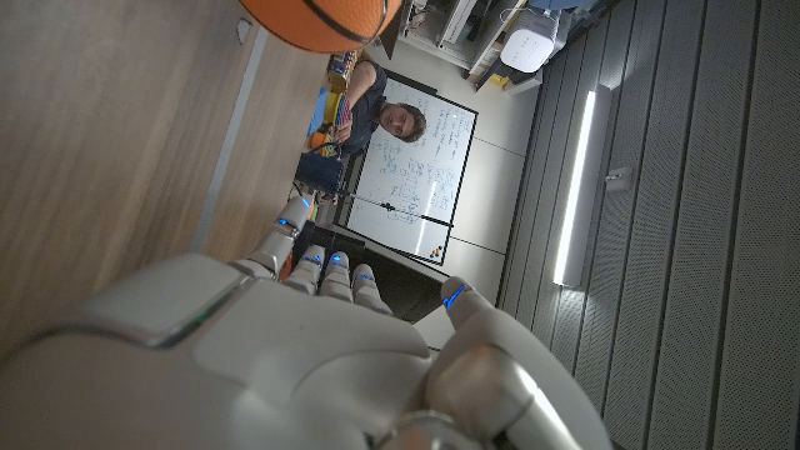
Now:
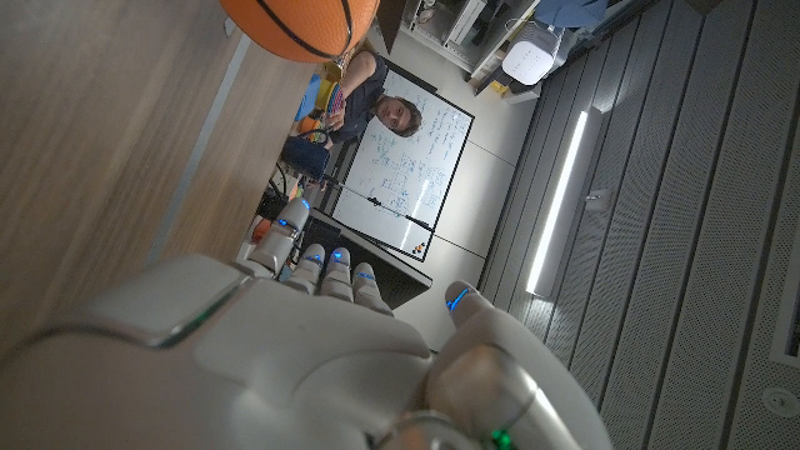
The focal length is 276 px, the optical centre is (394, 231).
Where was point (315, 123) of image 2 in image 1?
[325, 137]
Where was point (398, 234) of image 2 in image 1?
[412, 240]
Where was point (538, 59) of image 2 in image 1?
[537, 45]
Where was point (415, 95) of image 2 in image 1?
[416, 99]
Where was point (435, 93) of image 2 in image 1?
[436, 94]
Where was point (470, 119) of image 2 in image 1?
[474, 115]
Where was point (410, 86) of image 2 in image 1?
[410, 91]
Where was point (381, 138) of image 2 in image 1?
[387, 146]
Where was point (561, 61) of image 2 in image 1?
[561, 44]
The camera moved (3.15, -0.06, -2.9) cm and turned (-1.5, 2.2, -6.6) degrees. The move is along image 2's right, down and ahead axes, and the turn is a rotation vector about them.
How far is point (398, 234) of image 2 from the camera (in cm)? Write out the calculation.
Match in image 1: (412, 240)
Lens distortion: small
Without the rotation = (412, 240) rotated by (1.5, -2.2, 6.6) degrees = (401, 234)
Shift in x = 401 - 398 = 3 px, too small to triangulate
Estimated depth ~ 210.0 cm
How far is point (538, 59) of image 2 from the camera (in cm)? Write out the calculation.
Match in image 1: (537, 45)
Lens distortion: small, but non-square pixels can throw off triangulation
Estimated depth ~ 183.4 cm
